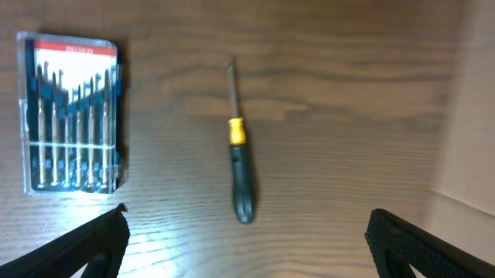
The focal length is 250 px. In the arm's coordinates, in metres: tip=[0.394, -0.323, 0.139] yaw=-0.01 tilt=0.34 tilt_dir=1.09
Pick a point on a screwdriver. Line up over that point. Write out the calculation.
Screwdriver: at (243, 190)
Going straight down, the gripper lands at: (222, 155)
Error right in the image ≈ 0.017 m
Error up in the image ≈ -0.030 m
Image right, in the arm's axes = (cos(yaw), sin(yaw)) = (cos(-0.01), sin(-0.01)) = (1.000, -0.010)
Image up, in the arm's axes = (-sin(yaw), cos(yaw)) = (0.010, 1.000)
Move = error right · image right + error up · image up = 0.017 · (1.000, -0.010) + (-0.030) · (0.010, 1.000) = (0.017, -0.030) m
Goal = tip + move = (0.394, -0.323) + (0.017, -0.030) = (0.411, -0.353) m
Length of the move = √(0.017² + (-0.030)²) = 0.034 m
Lined up already (within 0.02 m)? 0.034 ≥ 0.02, so no
